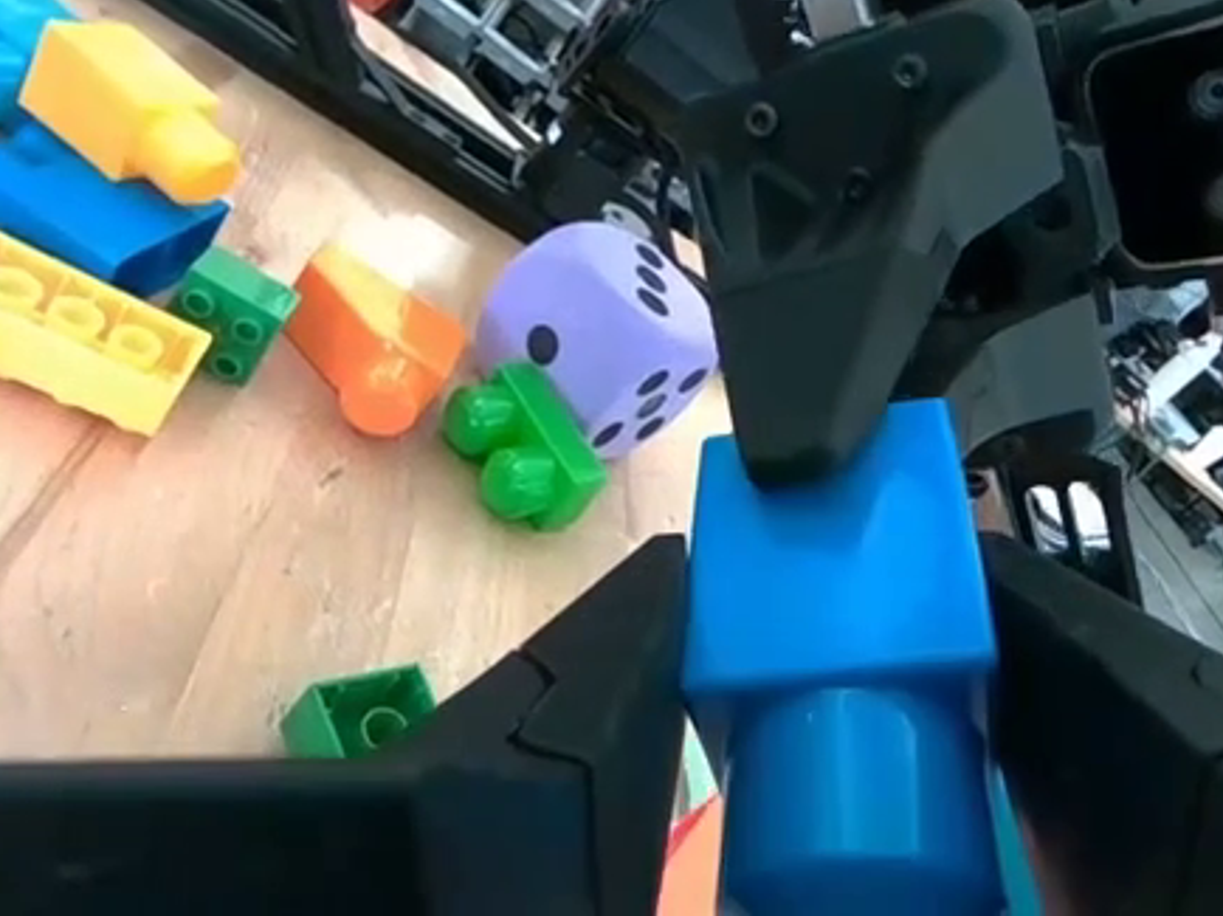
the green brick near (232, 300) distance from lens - 28.6 centimetres
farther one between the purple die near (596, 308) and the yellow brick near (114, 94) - the purple die
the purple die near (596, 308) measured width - 9.4 centimetres
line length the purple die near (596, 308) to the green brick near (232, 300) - 12.9 centimetres
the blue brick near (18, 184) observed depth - 25.2 centimetres
